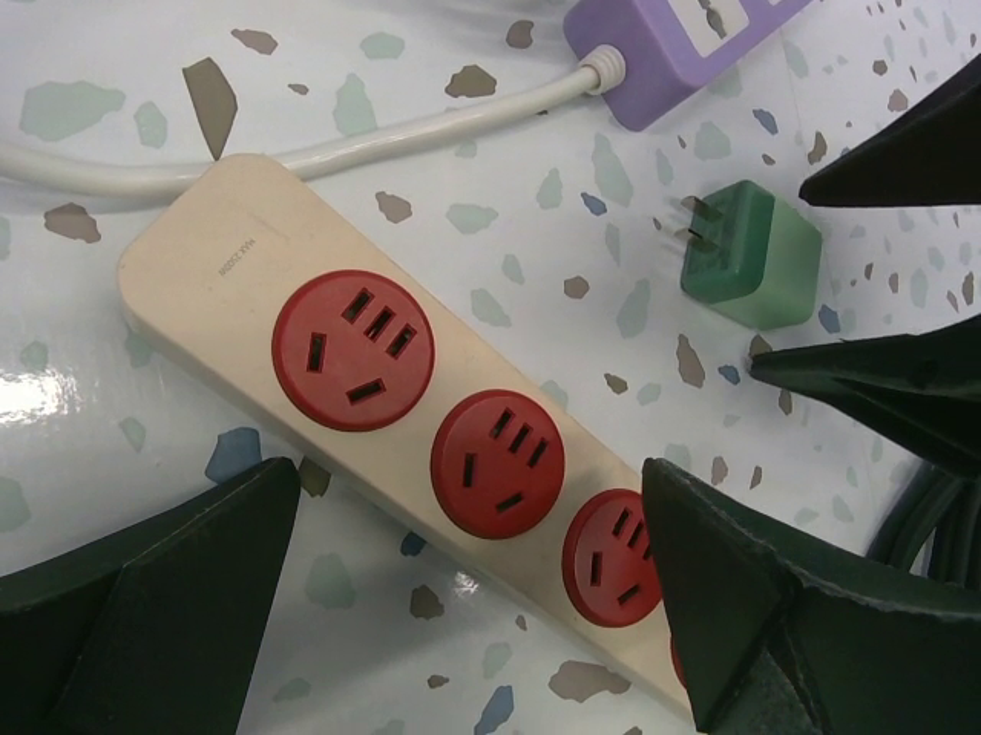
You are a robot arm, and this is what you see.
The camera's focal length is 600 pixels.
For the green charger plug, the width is 4.9 cm.
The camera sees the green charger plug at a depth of 20.5 cm.
